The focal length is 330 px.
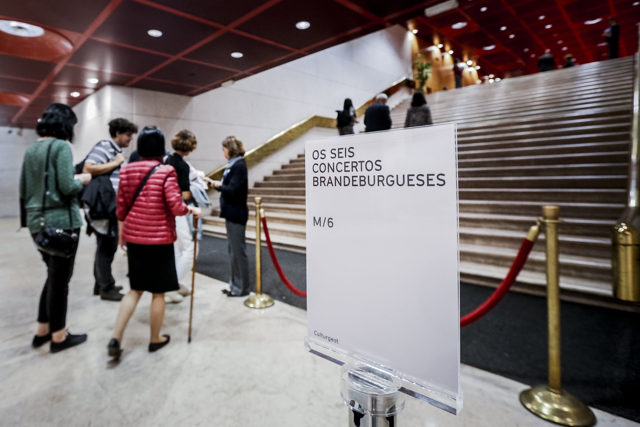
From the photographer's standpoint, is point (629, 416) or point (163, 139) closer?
point (629, 416)

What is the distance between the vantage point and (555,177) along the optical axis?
462 centimetres

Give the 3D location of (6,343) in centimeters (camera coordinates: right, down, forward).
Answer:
(-239, 99, 253)

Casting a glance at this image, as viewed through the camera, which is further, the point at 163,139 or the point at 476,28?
the point at 476,28

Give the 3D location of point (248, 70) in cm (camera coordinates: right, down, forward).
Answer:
(-139, -277, 640)

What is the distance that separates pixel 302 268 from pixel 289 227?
4612mm

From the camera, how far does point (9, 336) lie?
2631 millimetres

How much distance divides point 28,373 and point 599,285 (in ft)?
15.6

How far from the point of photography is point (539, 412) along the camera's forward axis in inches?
65.6

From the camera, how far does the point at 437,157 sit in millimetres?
809

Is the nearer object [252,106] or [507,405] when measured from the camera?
[507,405]

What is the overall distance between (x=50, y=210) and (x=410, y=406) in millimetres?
2551

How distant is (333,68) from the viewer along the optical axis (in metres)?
11.9

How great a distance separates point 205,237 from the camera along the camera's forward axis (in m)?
7.11

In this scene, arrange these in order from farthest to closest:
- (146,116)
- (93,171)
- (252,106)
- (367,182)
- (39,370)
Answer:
(252,106) > (146,116) > (93,171) > (39,370) > (367,182)

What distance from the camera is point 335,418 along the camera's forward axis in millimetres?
1690

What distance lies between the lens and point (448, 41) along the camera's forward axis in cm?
1536

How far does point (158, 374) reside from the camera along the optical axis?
6.88 feet

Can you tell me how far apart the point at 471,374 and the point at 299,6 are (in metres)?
4.23

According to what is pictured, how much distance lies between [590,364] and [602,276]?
1.63m

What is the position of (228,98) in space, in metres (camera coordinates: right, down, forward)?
(-2.44, -3.06, 8.78)

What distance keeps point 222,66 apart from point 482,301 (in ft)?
18.6

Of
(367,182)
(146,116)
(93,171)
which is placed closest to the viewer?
(367,182)
